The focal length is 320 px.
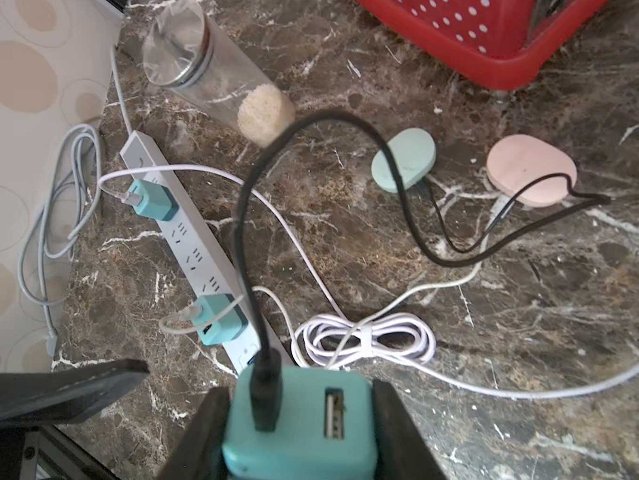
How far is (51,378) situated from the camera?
0.449 ft

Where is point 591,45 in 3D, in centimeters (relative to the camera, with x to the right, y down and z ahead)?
(21.7, -14.6, 26.1)

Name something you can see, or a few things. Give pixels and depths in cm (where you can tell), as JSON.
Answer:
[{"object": "power strip", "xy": [186, 244], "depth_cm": 37.7}, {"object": "black cable", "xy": [239, 234]}]

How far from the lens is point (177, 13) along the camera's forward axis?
9.43 inches

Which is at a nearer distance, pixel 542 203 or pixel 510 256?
pixel 542 203

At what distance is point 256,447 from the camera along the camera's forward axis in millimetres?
79

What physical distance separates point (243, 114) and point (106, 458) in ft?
1.576

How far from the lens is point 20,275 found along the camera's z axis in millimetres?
512

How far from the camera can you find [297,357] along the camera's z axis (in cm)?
32.3

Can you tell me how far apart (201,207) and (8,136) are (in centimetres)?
37.8

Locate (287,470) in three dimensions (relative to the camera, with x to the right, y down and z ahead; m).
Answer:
(-0.008, 0.051, 0.079)

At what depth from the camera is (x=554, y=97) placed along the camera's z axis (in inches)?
10.53

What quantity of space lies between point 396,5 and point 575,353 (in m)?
0.304

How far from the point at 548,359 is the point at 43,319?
0.753 m

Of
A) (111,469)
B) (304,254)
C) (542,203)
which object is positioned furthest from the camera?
(111,469)

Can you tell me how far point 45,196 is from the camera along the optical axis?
1.767ft

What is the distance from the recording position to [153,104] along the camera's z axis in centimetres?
48.2

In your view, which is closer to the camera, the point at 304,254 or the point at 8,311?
the point at 304,254
